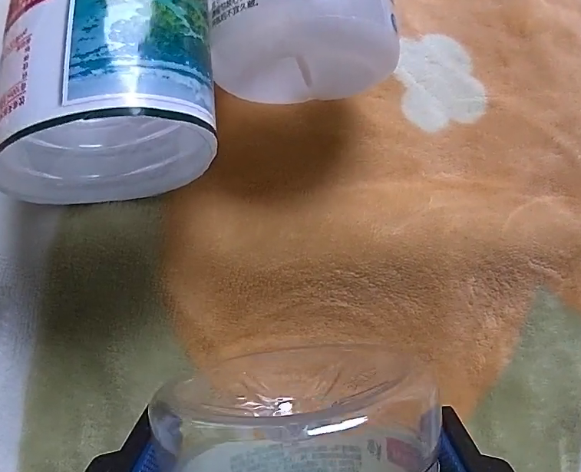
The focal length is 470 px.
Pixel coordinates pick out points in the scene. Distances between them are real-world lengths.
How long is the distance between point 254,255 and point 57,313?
0.07 meters

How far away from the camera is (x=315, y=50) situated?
130 millimetres

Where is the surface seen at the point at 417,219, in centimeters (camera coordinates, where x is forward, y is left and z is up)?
(15.8, -4.3, 0.6)

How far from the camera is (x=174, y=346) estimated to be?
0.460 feet

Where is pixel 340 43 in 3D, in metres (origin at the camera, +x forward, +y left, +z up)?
(0.128, -0.014, 0.056)

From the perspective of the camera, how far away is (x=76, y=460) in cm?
12.7

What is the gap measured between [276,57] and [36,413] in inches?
5.18

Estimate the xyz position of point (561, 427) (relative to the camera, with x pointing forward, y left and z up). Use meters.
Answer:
(0.151, -0.106, -0.072)

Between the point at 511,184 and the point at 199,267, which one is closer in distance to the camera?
the point at 199,267

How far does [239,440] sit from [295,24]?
10.3cm

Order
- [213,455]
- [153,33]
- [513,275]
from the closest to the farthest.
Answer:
[213,455] < [153,33] < [513,275]

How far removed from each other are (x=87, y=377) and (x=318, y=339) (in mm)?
75

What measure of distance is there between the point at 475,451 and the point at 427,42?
0.16m

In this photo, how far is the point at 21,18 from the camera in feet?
0.32

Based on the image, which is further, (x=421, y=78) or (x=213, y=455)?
(x=421, y=78)

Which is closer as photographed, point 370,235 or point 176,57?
point 176,57

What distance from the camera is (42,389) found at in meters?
0.13

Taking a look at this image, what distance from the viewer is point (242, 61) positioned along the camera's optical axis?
0.13 metres

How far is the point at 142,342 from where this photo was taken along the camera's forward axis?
0.14 metres

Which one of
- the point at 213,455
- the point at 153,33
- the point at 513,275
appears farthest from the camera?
the point at 513,275

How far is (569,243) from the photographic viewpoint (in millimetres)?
166

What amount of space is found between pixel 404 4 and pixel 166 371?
172mm

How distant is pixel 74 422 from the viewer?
5.10 inches
